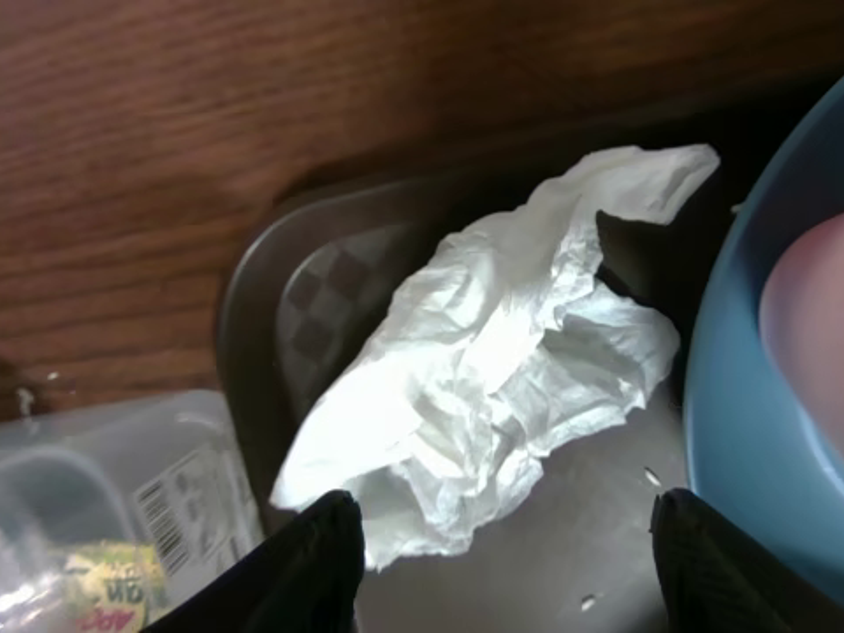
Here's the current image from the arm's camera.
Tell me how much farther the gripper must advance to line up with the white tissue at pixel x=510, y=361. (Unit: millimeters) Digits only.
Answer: 66
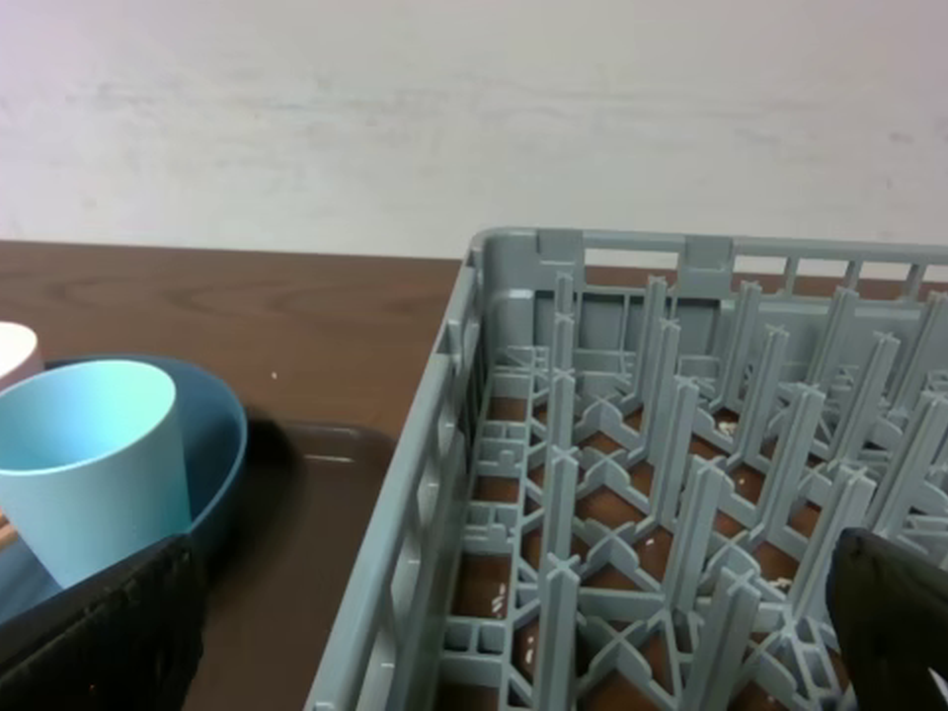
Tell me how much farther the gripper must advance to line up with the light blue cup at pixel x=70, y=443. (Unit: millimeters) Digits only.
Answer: 168
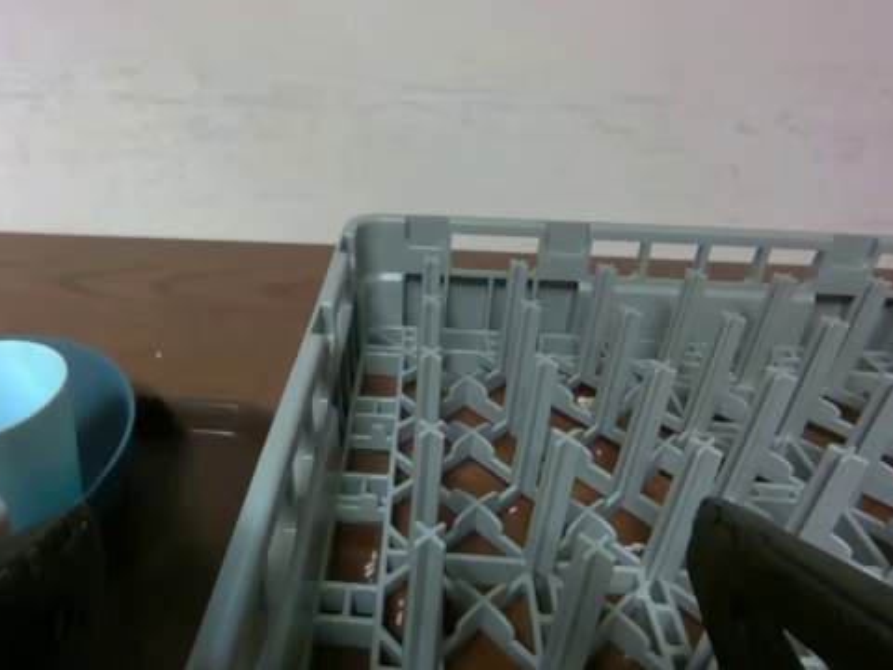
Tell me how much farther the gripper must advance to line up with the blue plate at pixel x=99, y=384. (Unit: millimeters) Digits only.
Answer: 223
